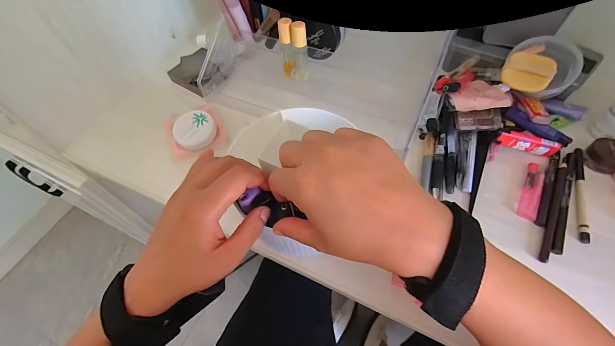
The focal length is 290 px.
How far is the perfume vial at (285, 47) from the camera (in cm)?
40.3
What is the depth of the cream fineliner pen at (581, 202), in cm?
33.5
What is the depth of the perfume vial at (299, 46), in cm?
40.0
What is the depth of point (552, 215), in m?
0.320
